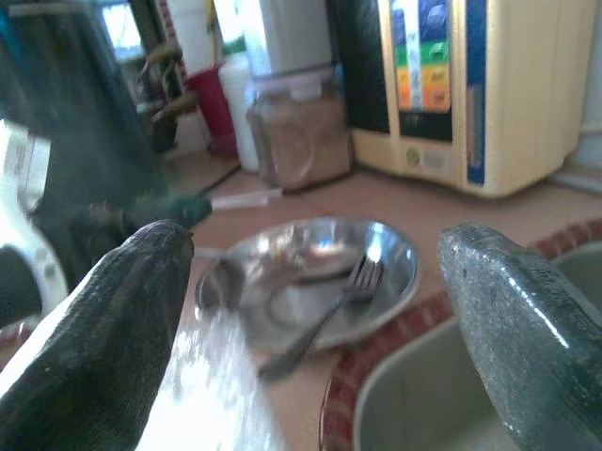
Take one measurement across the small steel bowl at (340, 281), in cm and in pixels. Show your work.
True size ≈ 15.4 cm
Edge pixels: (197, 288), (419, 278)
Apparent size = √((419 − 197)² + (288 − 278)²) = 222 px
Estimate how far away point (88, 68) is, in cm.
38.3
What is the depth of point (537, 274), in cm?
6.6
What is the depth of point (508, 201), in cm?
37.0
